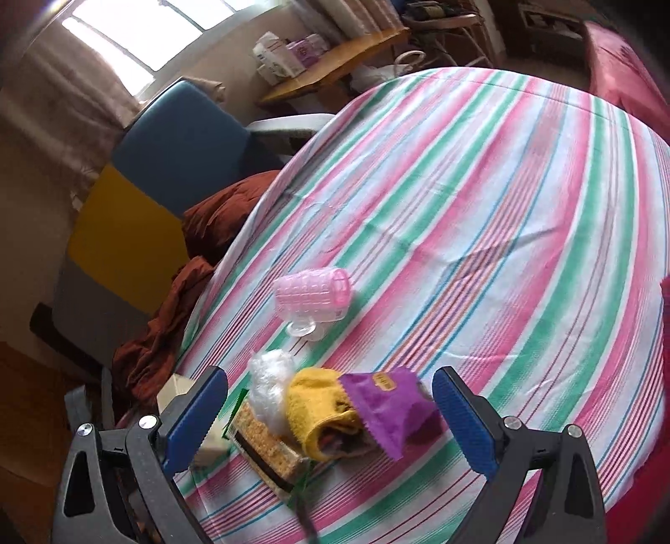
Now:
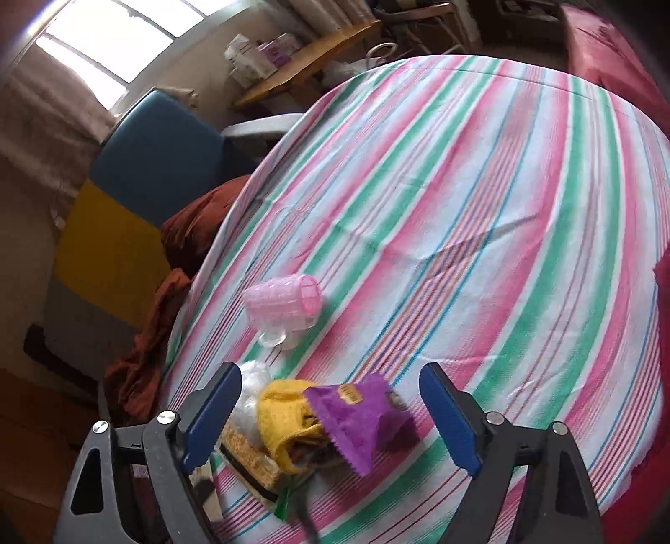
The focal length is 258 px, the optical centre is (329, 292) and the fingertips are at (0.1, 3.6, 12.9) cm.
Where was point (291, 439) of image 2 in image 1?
[324, 424]
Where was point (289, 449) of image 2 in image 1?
[319, 435]
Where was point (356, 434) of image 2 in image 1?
[389, 420]
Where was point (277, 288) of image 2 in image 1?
[310, 279]
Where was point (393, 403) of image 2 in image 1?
[423, 393]
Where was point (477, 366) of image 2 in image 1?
[499, 363]
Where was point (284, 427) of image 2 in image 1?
[317, 412]
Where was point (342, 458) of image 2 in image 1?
[374, 443]
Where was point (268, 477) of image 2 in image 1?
[286, 466]
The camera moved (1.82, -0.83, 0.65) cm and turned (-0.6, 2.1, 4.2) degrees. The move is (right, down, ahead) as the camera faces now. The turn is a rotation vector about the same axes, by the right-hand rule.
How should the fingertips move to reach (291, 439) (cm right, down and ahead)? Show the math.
In image 1: (324, 424)
Lens distortion: too large to triangulate
Depth by eye: about 12.0 cm
Right of the camera: about -2.0 cm
Down from the camera: about 7.8 cm
Offset = (right, down, depth) - fingertips = (-2.0, 7.8, 12.0) - (0.1, 3.6, 12.9) = (-2.1, 4.2, -0.9) cm
Would the fingertips close on that exact spot? no
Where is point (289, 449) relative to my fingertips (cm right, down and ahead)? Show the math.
In image 1: (319, 435)
Lens distortion: too large to triangulate
Depth by eye: about 12.5 cm
Right of the camera: about -2.2 cm
Down from the camera: about 8.9 cm
Offset = (right, down, depth) - fingertips = (-2.2, 8.9, 12.5) - (0.1, 3.6, 12.9) = (-2.3, 5.3, -0.4) cm
Would the fingertips close on that exact spot? no
